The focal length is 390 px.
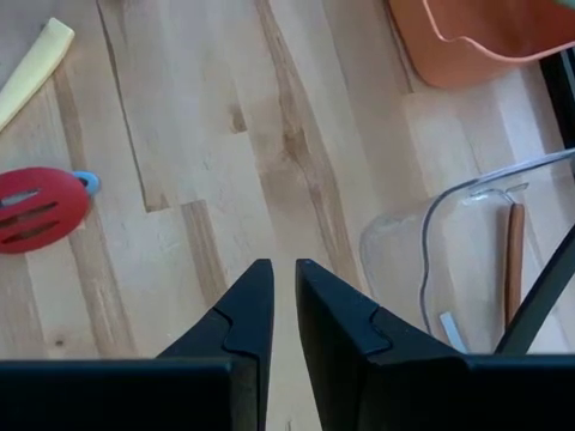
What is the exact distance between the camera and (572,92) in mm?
351

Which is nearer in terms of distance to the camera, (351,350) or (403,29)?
(351,350)

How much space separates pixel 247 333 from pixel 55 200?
0.23 metres

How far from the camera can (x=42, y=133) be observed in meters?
0.27

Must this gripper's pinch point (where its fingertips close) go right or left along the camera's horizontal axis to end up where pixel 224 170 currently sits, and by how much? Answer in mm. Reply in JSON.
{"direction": "left", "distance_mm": 49}

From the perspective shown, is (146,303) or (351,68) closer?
(146,303)

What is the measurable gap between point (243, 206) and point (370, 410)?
23.9 centimetres

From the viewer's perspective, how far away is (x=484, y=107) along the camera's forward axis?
34.8cm

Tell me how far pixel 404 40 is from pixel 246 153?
16.1 cm

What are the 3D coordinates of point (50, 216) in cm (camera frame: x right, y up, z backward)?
(-15.7, 0.0, -24.6)

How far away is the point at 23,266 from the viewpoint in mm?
256

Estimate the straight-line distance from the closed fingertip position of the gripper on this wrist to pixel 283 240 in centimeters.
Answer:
18.9

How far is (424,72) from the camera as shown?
32.5cm

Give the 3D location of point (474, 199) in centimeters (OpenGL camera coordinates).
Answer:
(15.4, 1.3, -33.7)

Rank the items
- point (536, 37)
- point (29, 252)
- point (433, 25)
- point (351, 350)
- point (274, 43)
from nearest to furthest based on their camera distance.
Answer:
1. point (351, 350)
2. point (29, 252)
3. point (433, 25)
4. point (274, 43)
5. point (536, 37)

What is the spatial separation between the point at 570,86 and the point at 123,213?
15.06 inches

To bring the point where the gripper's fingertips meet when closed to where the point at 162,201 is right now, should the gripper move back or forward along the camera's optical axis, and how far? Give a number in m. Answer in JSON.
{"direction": "forward", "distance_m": 0.171}

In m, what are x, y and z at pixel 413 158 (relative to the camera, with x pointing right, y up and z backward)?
(0.102, 0.046, -0.329)

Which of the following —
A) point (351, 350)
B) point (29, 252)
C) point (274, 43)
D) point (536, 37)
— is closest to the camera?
point (351, 350)

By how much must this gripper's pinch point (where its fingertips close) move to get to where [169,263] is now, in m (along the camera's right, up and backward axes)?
(-0.087, -0.017, -0.168)

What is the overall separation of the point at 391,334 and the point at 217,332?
3.0 cm

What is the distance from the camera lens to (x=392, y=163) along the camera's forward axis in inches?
12.76

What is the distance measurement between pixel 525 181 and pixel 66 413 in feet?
1.27

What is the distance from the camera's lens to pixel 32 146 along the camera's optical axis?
26.4cm

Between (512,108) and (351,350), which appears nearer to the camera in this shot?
(351,350)

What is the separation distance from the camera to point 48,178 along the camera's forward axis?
244 millimetres

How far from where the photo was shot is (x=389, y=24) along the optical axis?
336 millimetres
